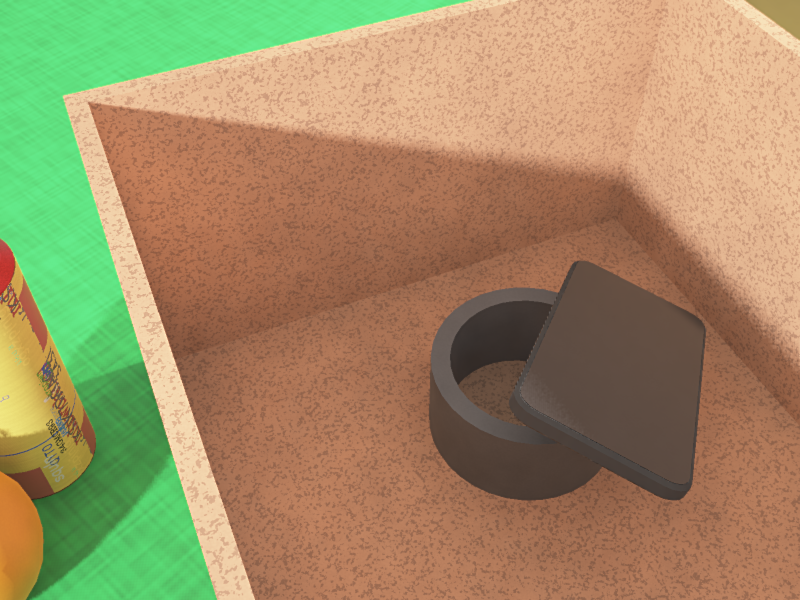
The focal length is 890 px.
**Question:** Which of these two is further from the camera: the surface at 262,348, the phone at 617,380?
**Answer:** The surface at 262,348

**Question:** If you stretched a string from the phone at 617,380 straight to the surface at 455,167, how long would it be in inches?
**Answer:** Around 6.0 inches

**Question:** How far into the scene is the surface at 379,484, counting from the camera in inches?
**Answer:** Around 16.9 inches

**Question:** Camera distance of the surface at 670,182 in inches?
**Answer:** Around 19.4 inches

**Question:** What's the depth to the surface at 215,163 in inches?
**Answer:** Around 15.9 inches

**Question:** Between the surface at 66,410 and the surface at 455,167, which is nearer the lens?
**Answer:** The surface at 66,410

**Question:** Quick one: depth of the surface at 337,240 in inches?
**Answer:** Around 18.5 inches

**Question:** Distance of the surface at 262,348 relative to the surface at 337,240 in inches?
**Answer:** Around 2.9 inches

